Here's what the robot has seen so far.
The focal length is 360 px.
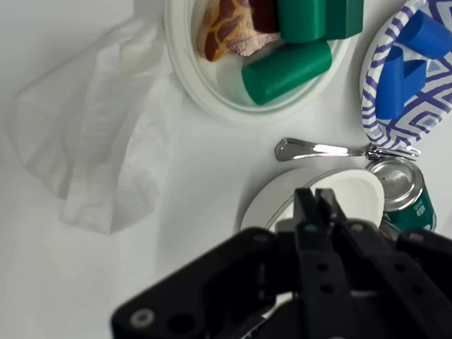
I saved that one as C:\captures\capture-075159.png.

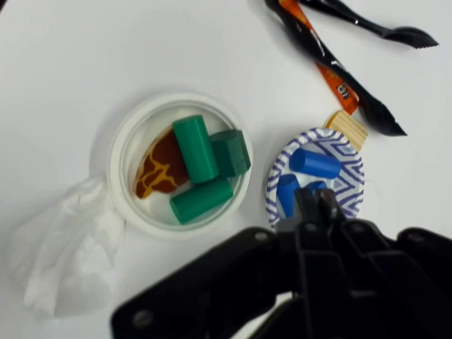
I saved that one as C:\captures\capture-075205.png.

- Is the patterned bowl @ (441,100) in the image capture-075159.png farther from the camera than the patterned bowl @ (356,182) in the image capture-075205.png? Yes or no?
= no
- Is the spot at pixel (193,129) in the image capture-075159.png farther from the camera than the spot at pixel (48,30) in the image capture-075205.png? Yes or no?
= no
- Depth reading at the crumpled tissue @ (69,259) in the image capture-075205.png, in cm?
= 30.8
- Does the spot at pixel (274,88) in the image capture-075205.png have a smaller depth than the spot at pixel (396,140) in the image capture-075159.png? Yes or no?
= no
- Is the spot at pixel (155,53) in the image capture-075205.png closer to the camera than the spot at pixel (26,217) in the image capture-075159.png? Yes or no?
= no
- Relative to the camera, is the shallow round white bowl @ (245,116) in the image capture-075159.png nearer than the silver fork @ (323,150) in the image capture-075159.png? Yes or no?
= yes
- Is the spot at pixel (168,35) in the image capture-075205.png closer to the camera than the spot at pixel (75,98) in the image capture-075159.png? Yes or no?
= no
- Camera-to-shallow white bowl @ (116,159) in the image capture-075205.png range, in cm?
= 33.3
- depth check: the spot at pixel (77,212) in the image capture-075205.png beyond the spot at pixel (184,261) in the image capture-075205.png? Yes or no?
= no
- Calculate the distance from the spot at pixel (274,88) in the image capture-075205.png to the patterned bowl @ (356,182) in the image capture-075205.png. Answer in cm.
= 15.8
